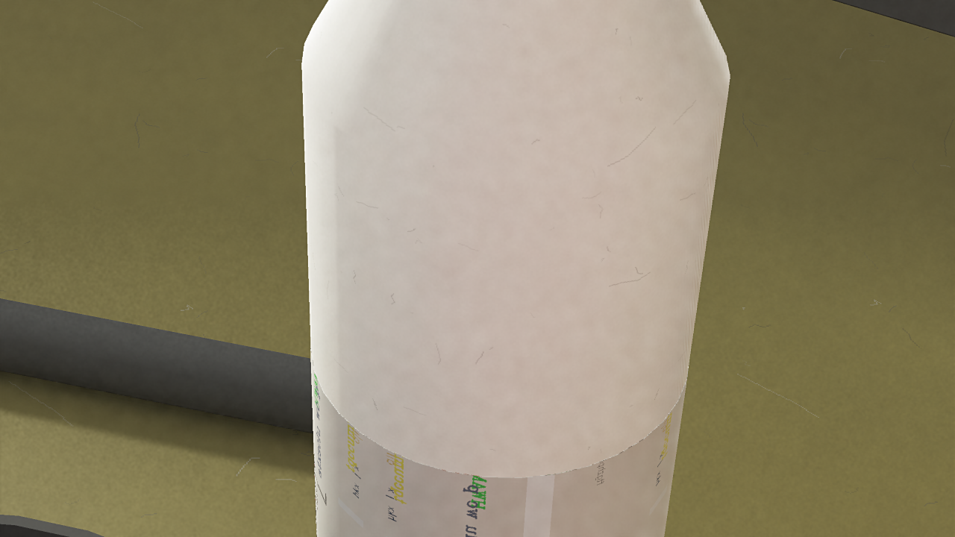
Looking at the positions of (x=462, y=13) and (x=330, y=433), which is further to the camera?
(x=330, y=433)

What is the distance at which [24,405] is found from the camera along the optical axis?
624 millimetres

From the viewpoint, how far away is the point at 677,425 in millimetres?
416

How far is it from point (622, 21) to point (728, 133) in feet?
1.439

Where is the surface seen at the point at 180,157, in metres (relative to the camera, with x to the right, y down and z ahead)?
(-0.122, -0.046, 0.740)

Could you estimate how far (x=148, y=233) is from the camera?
2.298 ft

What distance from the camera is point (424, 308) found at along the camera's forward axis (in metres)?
0.361

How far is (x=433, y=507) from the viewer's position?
0.395 metres

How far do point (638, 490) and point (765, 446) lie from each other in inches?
8.77

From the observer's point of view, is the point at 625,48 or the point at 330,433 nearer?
the point at 625,48

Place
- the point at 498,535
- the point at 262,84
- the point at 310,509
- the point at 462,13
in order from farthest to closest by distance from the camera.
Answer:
the point at 262,84 → the point at 310,509 → the point at 498,535 → the point at 462,13

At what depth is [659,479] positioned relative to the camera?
41.6 cm

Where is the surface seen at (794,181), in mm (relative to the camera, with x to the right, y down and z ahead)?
(131, -36, 742)

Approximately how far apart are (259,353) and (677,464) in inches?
5.79

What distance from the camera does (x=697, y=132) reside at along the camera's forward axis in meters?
0.351

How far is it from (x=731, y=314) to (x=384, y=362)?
32.0 cm

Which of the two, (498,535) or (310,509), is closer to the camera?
(498,535)

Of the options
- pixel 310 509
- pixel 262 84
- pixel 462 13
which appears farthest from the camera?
pixel 262 84

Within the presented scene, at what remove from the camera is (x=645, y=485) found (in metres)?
0.409

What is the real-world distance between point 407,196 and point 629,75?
0.158ft

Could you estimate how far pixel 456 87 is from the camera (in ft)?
1.100

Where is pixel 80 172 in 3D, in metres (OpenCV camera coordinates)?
(-0.161, -0.039, 0.730)

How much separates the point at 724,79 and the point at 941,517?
11.12 inches
